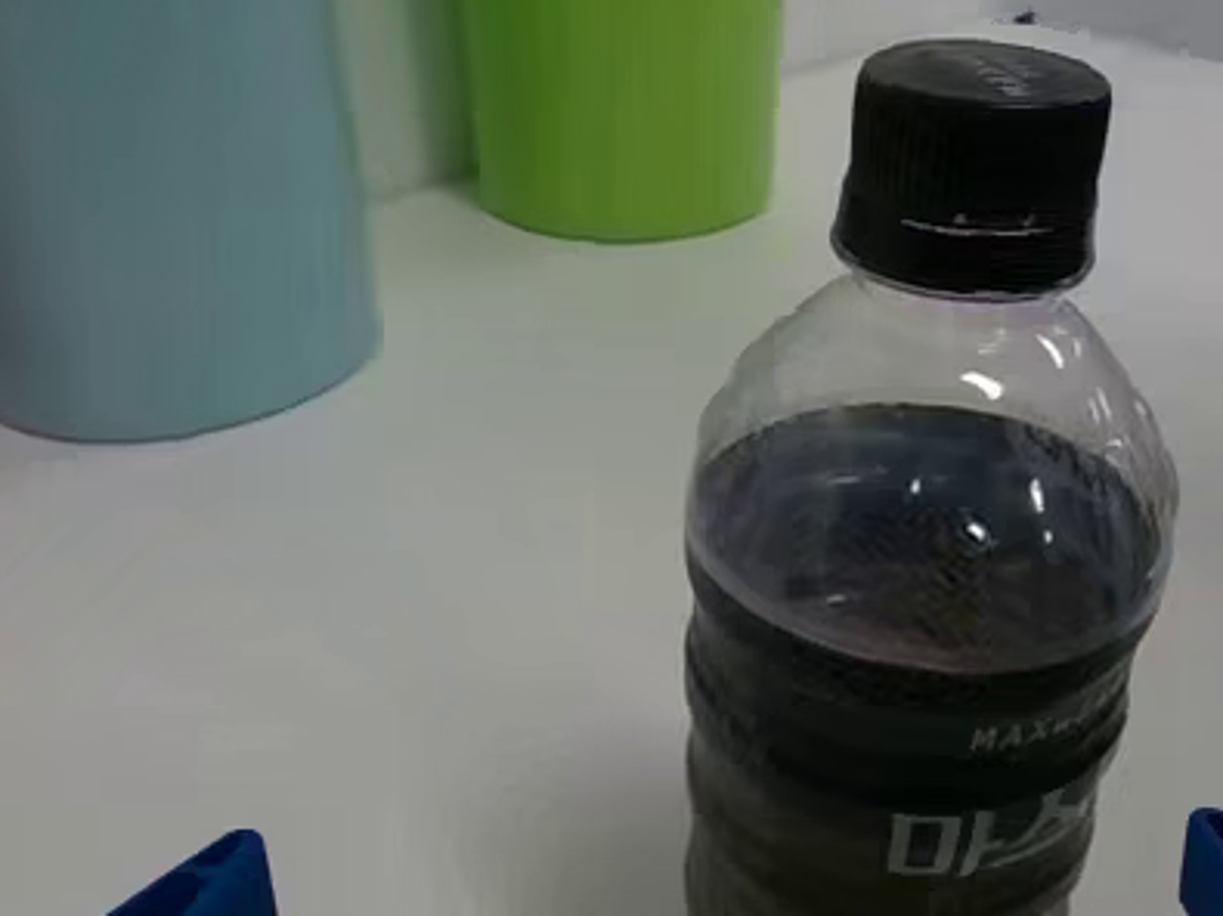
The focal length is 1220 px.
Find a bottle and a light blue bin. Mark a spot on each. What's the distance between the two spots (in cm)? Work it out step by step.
Bottle: at (927, 558), depth ≈ 14.8 cm
Light blue bin: at (178, 168), depth ≈ 38.0 cm
Difference in the image plane ≈ 23.0 cm
Depth difference = 38.0 − 14.8 = 23.2 cm
Total distance = √(difference in the image plane² + depth difference²) = √(23.0² + 23.2²) = 32.7 cm
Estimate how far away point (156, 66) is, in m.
0.362
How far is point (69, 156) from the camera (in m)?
0.367
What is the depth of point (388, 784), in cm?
29.5
